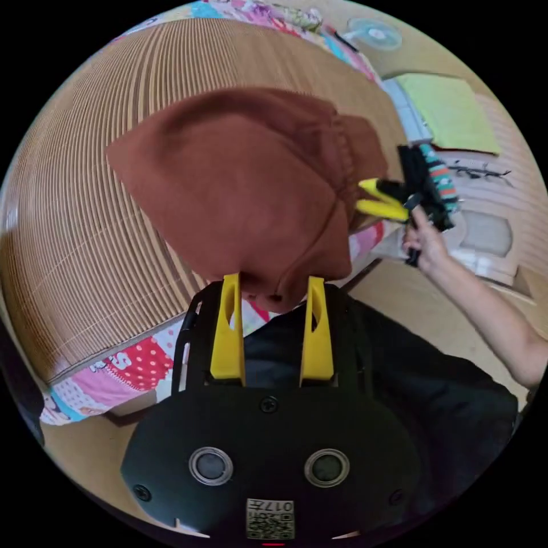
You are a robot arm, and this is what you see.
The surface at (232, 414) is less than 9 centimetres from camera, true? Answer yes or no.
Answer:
Yes
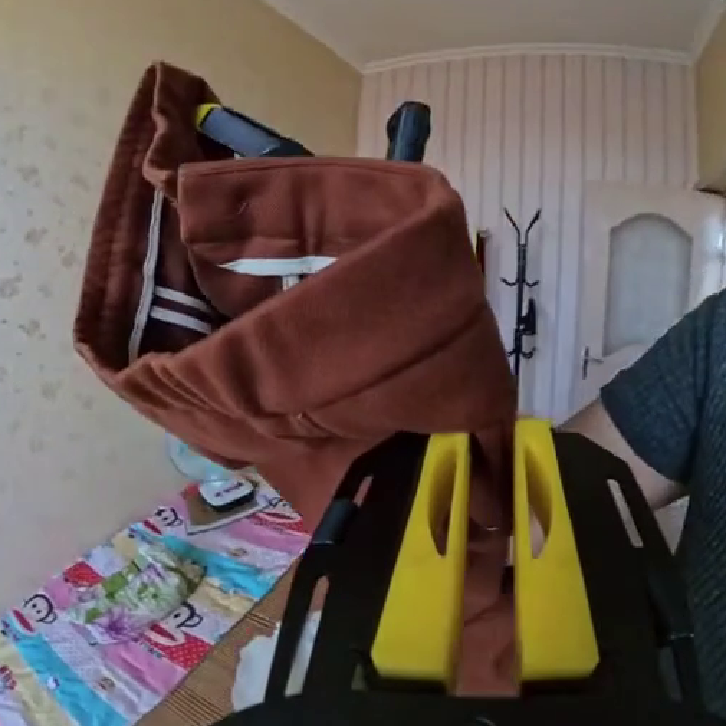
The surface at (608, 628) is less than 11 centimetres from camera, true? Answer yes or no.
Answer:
Yes
